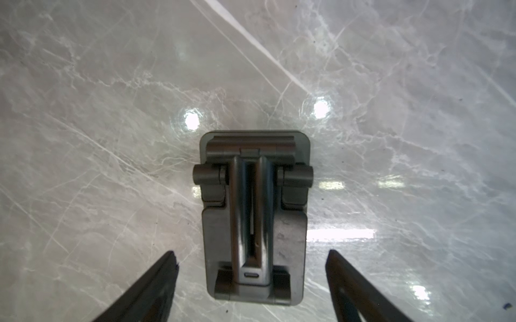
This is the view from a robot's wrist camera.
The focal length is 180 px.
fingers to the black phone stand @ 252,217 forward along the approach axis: 0.7 in.
